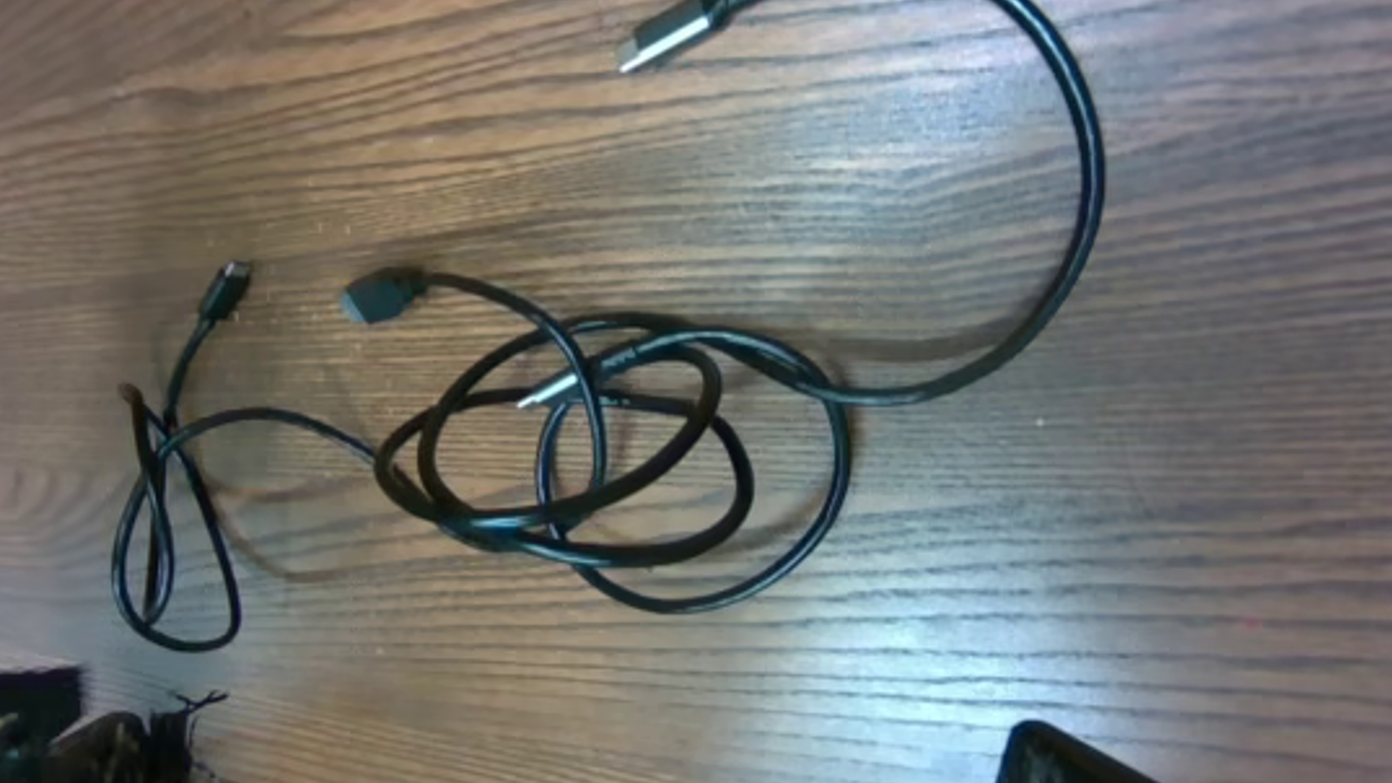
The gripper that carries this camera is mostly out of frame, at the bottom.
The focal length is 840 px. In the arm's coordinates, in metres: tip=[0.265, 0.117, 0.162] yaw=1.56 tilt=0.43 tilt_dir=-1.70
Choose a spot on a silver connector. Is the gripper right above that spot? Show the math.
Silver connector: at (646, 42)
Going straight down, the gripper lands at: (835, 385)
Error right in the picture ≈ -0.061 m
Error up in the picture ≈ 0.086 m
Picture right, in the arm's axes = (cos(yaw), sin(yaw)) = (cos(1.56), sin(1.56)) = (0.011, 1.000)
Picture up, in the arm's axes = (-sin(yaw), cos(yaw)) = (-1.000, 0.011)
Move = error right × picture right + error up × picture up = -0.061 × (0.011, 1.000) + 0.086 × (-1.000, 0.011) = (-0.087, -0.060) m
New position = tip + move = (0.265, 0.117) + (-0.087, -0.060) = (0.178, 0.057) m
Distance to move = √((-0.087)² + (-0.060)²) = 0.106 m
Lined up (within 0.02 m)? 0.106 ≥ 0.02, so no
